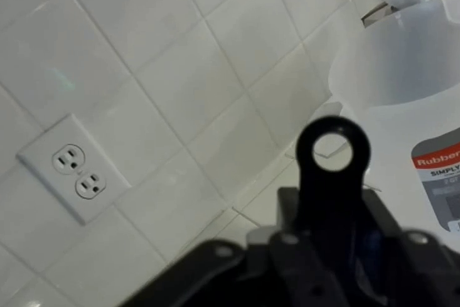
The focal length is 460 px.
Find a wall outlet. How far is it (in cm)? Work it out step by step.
Pixel: (74, 169)
Edge pixels: (44, 134), (106, 208)
Size in the image = sqrt((106 - 44)^2 + (208 - 134)^2) = 97 px
Physical size ≈ 11.2 cm
Depth = focal length * physical size / size in the image = 460 * 11.2 / 97 = 53.1 cm
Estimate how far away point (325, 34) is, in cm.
67.0
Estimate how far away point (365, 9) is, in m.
0.704
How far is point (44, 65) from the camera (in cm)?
46.4
